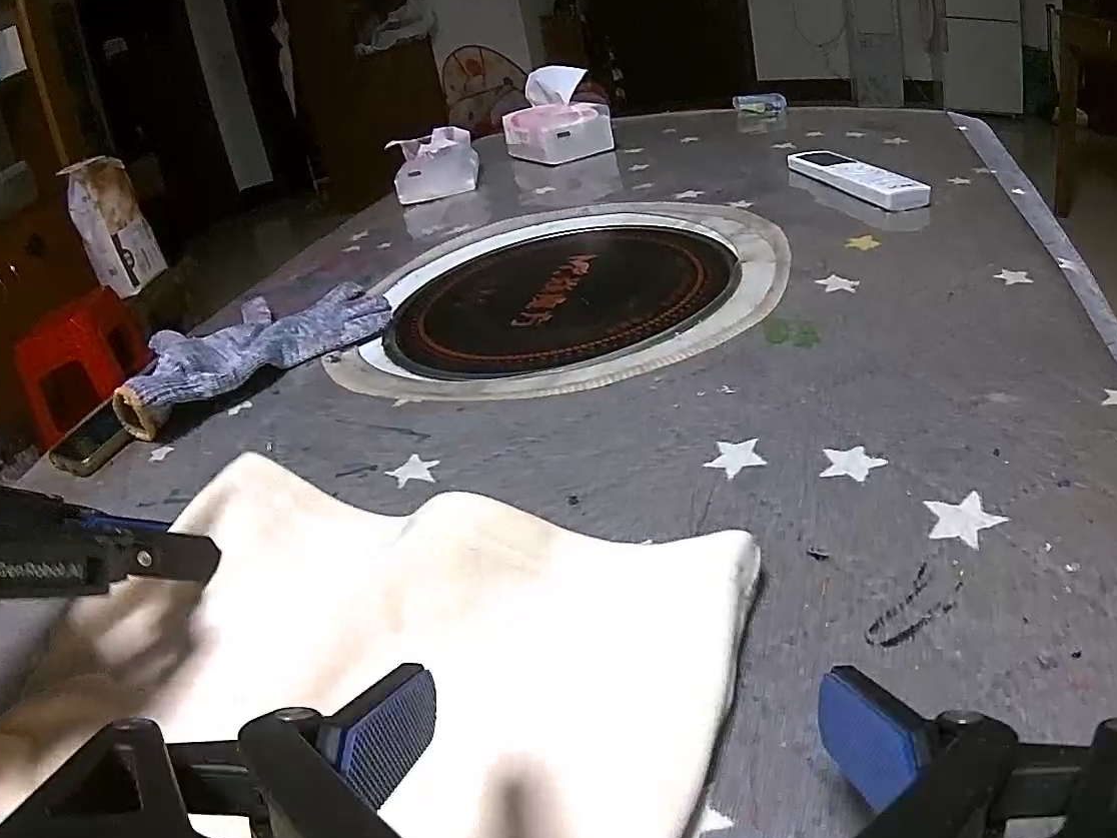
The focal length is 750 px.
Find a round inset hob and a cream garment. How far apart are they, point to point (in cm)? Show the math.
Round inset hob: pixel (573, 297), depth ≈ 46.7 cm
Cream garment: pixel (584, 663), depth ≈ 21.8 cm
Difference across the image ≈ 17.8 cm
Depth difference = 46.7 - 21.8 = 24.9 cm
Straight-line distance = √(difference across the image² + depth difference²) = √(17.8² + 24.9²) = 30.6 cm
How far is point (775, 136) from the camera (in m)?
0.749
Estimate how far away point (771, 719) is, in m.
0.203
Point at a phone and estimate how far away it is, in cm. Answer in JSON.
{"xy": [100, 438], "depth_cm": 41.6}
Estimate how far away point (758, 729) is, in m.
0.201
